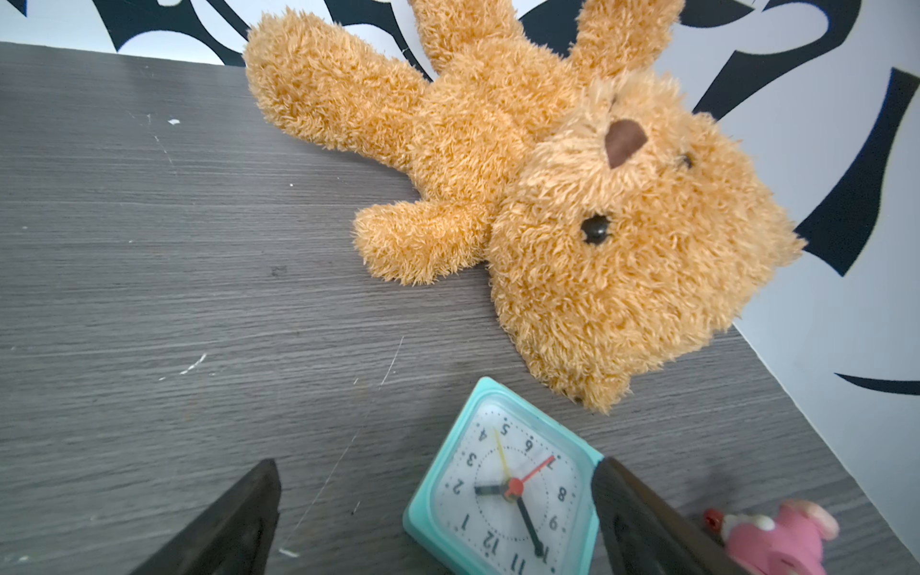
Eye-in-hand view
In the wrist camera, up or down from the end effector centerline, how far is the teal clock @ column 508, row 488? down: 22 millimetres
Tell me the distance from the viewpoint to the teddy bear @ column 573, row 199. 132 millimetres
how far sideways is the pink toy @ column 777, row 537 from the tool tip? right: 127 millimetres
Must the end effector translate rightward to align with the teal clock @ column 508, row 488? yes
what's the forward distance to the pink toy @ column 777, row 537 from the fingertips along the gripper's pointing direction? 9 millimetres
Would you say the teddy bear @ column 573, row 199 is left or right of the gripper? right
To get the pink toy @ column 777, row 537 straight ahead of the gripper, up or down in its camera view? down
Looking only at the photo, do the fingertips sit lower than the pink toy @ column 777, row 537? no
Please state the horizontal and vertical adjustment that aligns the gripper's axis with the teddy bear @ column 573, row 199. right: 52 millimetres and up: 60 millimetres
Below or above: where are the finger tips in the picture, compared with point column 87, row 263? below
